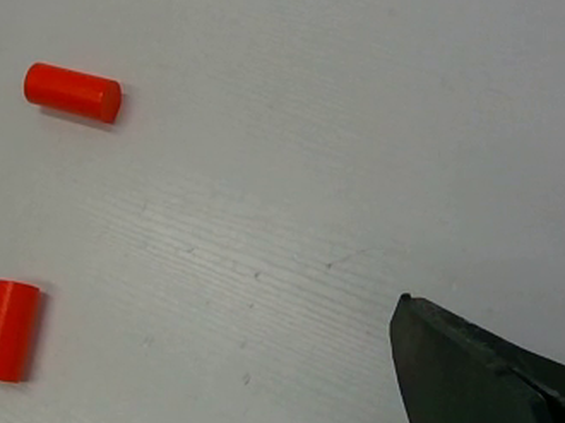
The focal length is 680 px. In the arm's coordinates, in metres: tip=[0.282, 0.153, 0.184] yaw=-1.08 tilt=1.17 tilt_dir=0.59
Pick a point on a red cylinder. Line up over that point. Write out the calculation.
Red cylinder: at (60, 89)
Where the gripper would land: (278, 373)
Gap right in the image: about -0.109 m
Gap up in the image: about 0.150 m
Image right, in the arm's axes = (cos(yaw), sin(yaw)) = (cos(-1.08), sin(-1.08)) = (0.471, -0.882)
Image up, in the arm's axes = (-sin(yaw), cos(yaw)) = (0.882, 0.471)
Move = gap right * image right + gap up * image up = -0.109 * (0.471, -0.882) + 0.150 * (0.882, 0.471) = (0.081, 0.167) m
Goal = tip + move = (0.282, 0.153) + (0.081, 0.167) = (0.363, 0.320) m
Length of the move = sqrt(0.081^2 + 0.167^2) = 0.186 m
Lined up to begin with (within 0.02 m)? 0.186 >= 0.02, so no
